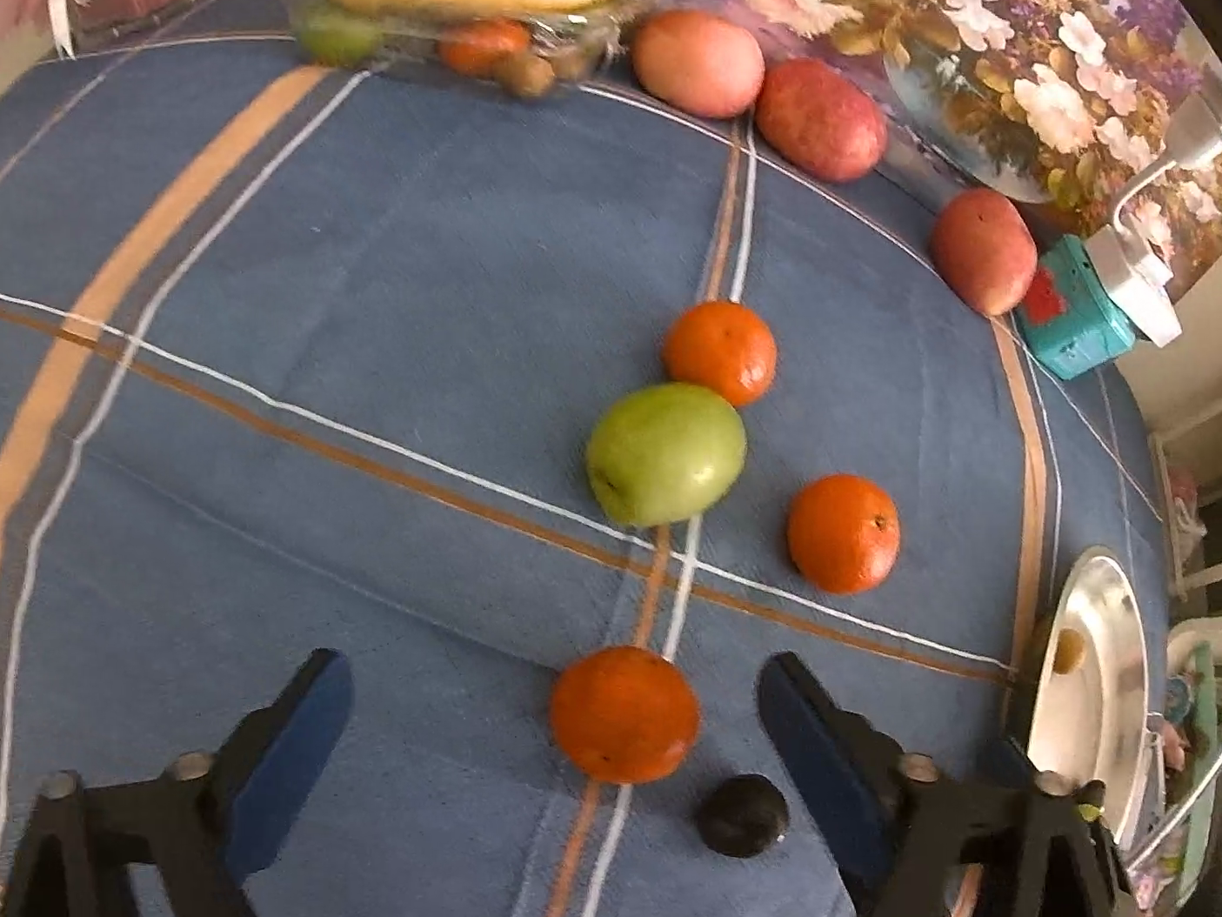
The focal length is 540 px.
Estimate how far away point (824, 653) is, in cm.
15.9
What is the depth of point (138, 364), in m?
0.137
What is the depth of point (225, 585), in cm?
12.7
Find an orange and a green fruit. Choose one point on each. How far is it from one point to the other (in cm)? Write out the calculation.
Orange: at (627, 716), depth ≈ 11.3 cm
Green fruit: at (665, 452), depth ≈ 13.1 cm
Offset in the image plane ≈ 6.2 cm
Depth offset = 13.1 - 11.3 = 1.8 cm
Total distance = sqrt(offset in the image plane^2 + depth offset^2) = sqrt(6.2^2 + 1.8^2) = 6.5 cm
